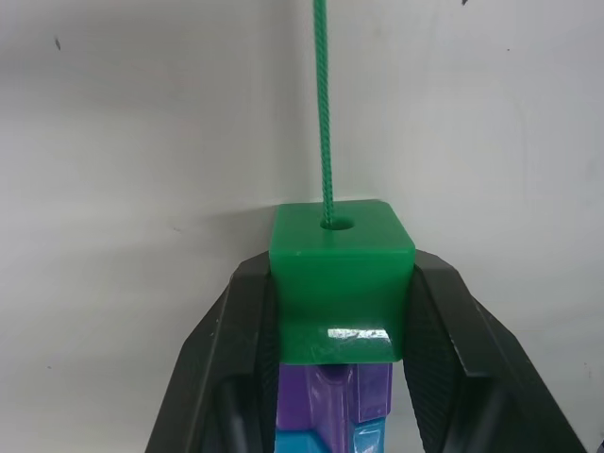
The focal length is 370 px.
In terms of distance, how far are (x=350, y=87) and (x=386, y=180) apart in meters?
0.025

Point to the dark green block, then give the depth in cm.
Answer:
(342, 275), 7.6 cm

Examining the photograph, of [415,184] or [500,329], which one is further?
[415,184]

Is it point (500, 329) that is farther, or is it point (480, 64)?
point (480, 64)

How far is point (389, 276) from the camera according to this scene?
76 millimetres

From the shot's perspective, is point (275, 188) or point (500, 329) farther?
point (275, 188)

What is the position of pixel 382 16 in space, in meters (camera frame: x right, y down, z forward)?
(0.017, -0.044, 0.078)

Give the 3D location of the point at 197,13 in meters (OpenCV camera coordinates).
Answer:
(-0.022, -0.045, 0.077)

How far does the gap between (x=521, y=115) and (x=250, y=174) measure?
6.8cm

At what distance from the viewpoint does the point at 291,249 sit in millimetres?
76

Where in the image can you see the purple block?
(351, 394)

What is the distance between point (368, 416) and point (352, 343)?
33 millimetres

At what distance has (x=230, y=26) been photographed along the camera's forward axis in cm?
7.8

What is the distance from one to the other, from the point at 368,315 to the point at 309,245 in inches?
0.78

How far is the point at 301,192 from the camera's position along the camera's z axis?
0.311ft

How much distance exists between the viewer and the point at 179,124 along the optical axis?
8.7 cm

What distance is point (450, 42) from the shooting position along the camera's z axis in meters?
0.082

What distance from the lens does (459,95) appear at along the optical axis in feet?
0.284

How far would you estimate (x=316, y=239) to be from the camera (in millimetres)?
80
